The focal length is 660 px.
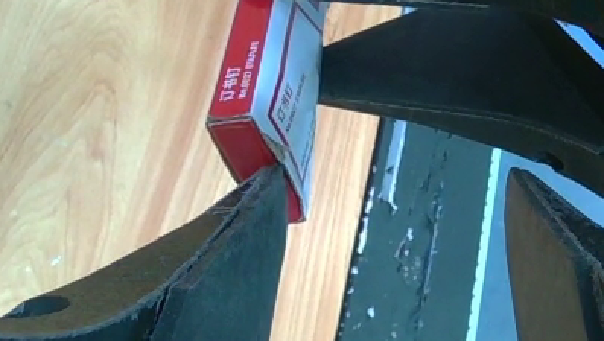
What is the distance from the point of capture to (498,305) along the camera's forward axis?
0.478 m

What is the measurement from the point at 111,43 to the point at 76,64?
0.018m

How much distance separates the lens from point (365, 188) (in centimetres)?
39.3

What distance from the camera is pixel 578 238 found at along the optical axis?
97 millimetres

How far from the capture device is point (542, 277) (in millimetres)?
106

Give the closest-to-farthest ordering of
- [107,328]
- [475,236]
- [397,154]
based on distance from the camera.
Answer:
[107,328] < [397,154] < [475,236]

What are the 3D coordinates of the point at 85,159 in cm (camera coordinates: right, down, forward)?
(-8.6, -0.5, 28.3)

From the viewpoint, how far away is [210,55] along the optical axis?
1.058 ft

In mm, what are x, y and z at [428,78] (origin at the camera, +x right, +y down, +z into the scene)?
(36, -26, 182)

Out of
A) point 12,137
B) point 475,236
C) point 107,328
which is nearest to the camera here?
point 107,328

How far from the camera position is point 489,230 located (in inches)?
18.46

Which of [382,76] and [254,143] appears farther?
[382,76]

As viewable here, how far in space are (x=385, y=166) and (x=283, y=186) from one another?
0.264 metres

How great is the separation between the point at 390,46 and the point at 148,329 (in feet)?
0.463

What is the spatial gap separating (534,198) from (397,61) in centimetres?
8.3

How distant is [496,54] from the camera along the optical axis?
0.588 feet

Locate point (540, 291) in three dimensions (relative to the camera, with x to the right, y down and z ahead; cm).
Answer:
(4.0, 2.0, 10.8)

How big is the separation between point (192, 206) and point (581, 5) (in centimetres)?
22.8

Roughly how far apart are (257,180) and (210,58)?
201 millimetres

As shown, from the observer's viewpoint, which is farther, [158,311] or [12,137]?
[12,137]

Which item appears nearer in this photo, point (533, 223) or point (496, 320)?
point (533, 223)

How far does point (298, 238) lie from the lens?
1.175 feet

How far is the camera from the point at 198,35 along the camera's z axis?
31.8cm
